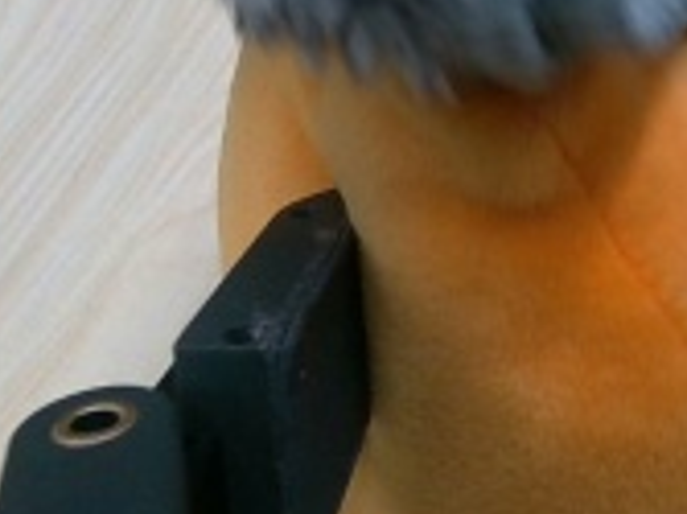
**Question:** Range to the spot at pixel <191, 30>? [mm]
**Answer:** 290 mm.

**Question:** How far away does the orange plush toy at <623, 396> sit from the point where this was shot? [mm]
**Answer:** 76 mm.

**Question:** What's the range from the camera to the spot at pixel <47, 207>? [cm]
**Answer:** 26.7 cm.

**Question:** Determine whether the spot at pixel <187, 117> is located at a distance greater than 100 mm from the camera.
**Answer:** Yes.

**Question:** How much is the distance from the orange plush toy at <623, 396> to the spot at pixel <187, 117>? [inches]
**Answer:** 8.3 in.

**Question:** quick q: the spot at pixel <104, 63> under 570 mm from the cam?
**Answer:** Yes.

